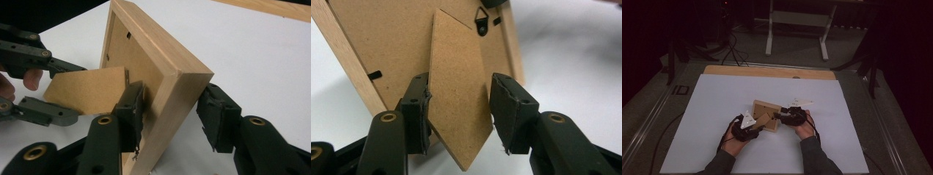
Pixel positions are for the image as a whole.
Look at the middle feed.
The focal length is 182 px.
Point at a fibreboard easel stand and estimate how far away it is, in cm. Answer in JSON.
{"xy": [457, 94], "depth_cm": 8.5}
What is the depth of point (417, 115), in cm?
6.7
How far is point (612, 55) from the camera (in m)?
0.198
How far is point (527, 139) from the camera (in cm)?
7.1
